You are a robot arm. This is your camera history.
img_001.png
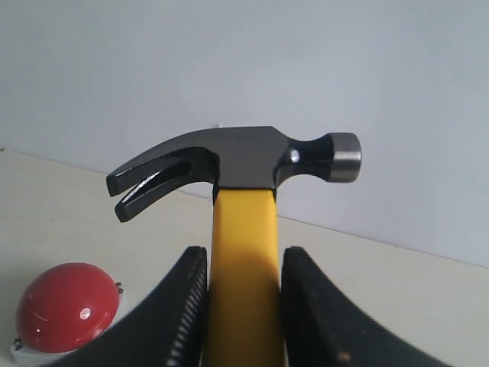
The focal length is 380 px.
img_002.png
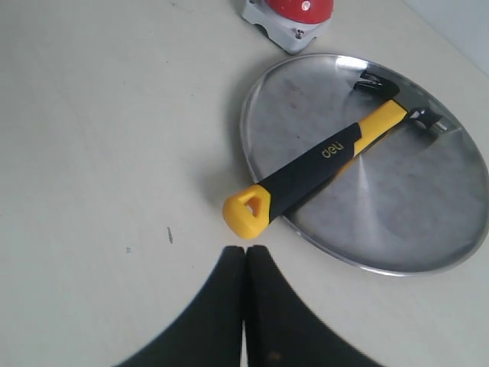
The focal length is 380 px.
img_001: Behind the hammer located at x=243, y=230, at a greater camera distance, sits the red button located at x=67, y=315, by 24 cm.
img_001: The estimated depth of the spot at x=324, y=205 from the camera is 51 cm.
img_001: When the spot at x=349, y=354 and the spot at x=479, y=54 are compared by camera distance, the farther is the spot at x=479, y=54.
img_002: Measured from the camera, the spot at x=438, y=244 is 33 cm away.
